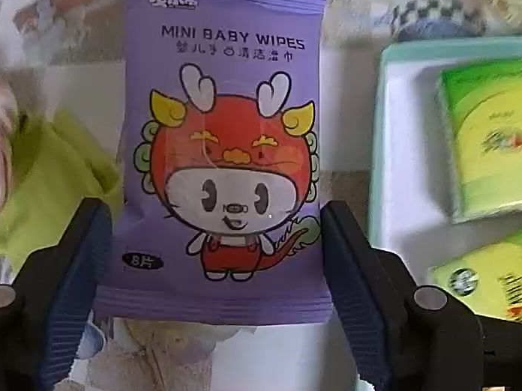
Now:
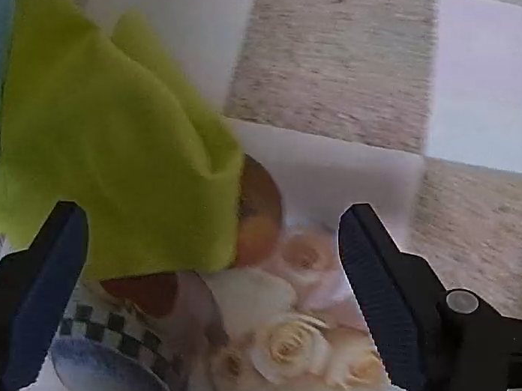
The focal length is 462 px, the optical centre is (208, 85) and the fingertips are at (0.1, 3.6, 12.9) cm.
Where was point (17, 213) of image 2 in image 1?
[12, 239]
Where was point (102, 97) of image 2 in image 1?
[47, 161]
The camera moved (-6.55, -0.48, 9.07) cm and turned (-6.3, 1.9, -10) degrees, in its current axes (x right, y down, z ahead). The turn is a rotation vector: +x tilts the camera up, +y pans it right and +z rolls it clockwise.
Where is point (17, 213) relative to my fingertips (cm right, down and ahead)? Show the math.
Same point in image 1: (12, 239)
Lens distortion: too large to triangulate
Depth by eye ≈ 14.5 cm
Right of the camera ≈ -6.6 cm
Down from the camera ≈ 4.4 cm
Offset = (right, down, depth) - fingertips = (-6.6, 4.4, 14.5) - (0.1, 3.6, 12.9) = (-6.7, 0.8, 1.6) cm
Between the fingers? no
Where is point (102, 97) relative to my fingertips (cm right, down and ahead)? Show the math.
Same point in image 1: (47, 161)
Lens distortion: too large to triangulate
Depth by eye ≈ 13.7 cm
Right of the camera = (x - centre x) × depth / focal length = (102 - 208) × 13.7 / 462 = -3.1 cm
Down from the camera = (y - centre y) × depth / focal length = (97 - 85) × 13.7 / 462 = 0.4 cm
Offset = (right, down, depth) - fingertips = (-3.1, 0.4, 13.7) - (0.1, 3.6, 12.9) = (-3.2, -3.2, 0.8) cm
Between the fingers? no
